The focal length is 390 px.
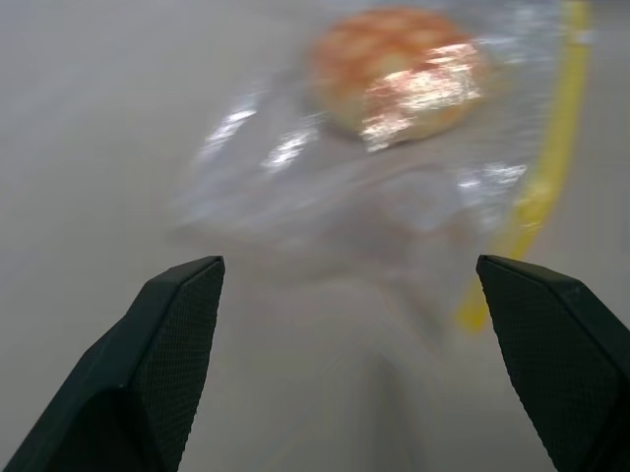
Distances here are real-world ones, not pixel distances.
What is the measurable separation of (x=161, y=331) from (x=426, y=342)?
9.1cm

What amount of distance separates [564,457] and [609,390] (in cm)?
1.9

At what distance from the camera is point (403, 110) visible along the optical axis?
18.8 cm

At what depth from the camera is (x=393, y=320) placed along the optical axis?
13.4 cm

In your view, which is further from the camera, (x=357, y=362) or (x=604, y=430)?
(x=357, y=362)

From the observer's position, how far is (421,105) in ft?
0.622

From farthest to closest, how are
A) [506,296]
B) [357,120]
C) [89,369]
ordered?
[357,120] → [506,296] → [89,369]

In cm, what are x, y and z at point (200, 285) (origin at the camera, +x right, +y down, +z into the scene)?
(-2.4, 1.0, 8.3)

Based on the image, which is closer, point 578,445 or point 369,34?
point 578,445

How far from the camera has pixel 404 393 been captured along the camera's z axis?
0.386ft

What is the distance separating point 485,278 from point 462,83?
13.5 cm

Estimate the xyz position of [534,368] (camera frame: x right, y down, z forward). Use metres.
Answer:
(0.044, 0.026, 0.076)

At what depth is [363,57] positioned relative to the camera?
0.211 metres

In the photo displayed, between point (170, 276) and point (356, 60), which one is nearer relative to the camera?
point (170, 276)

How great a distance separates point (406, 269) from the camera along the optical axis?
14.4 cm

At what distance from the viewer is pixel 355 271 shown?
14.5cm

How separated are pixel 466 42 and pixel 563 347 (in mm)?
195

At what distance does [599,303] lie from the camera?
0.067 meters

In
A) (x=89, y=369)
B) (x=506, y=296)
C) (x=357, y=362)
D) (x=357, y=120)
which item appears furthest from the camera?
(x=357, y=120)

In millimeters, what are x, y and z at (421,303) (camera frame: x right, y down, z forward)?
(38, 23, 136)

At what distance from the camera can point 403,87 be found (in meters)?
0.196

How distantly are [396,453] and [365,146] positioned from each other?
0.127m

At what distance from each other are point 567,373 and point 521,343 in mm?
14
